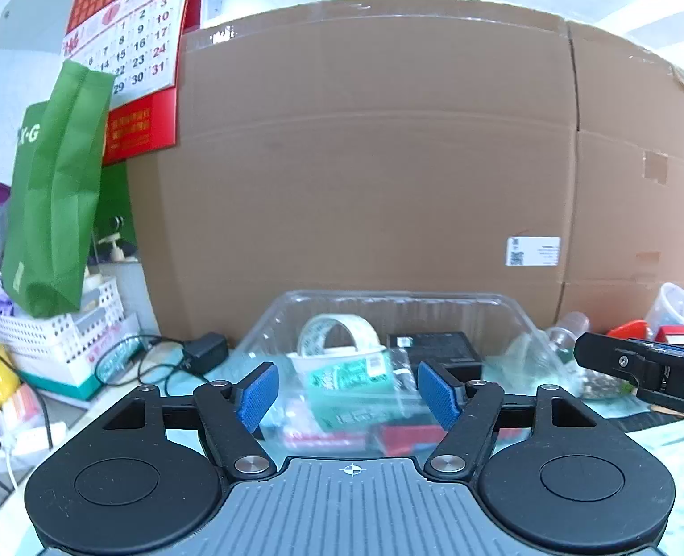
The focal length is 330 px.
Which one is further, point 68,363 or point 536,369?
point 68,363

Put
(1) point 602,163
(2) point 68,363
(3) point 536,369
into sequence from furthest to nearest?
(2) point 68,363 → (1) point 602,163 → (3) point 536,369

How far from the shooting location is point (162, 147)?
0.42 m

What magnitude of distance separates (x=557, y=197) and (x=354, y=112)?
0.28m

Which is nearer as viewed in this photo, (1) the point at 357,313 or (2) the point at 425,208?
(2) the point at 425,208

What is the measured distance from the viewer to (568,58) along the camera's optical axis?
0.953ft

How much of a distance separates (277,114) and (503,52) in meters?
0.30

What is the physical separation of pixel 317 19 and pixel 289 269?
0.34 m

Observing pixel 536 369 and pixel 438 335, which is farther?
pixel 438 335

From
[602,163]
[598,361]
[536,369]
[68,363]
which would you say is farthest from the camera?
[68,363]

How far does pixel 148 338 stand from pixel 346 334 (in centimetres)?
38.5

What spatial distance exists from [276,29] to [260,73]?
68mm

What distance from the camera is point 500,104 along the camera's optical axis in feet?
1.10

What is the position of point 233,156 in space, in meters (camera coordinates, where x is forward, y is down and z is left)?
(0.413, -0.163, 0.146)

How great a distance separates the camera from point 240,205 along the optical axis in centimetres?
43.6

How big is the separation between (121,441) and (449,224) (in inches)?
15.93

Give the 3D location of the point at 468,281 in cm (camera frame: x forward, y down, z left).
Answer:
(42.4, 0.4, -16.7)

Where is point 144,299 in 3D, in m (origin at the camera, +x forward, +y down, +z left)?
(0.537, 0.036, 0.362)

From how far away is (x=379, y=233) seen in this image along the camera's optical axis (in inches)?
16.55

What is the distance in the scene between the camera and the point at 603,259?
382mm

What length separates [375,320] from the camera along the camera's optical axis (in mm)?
439

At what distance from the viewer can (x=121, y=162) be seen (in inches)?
17.55

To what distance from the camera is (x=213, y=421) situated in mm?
76
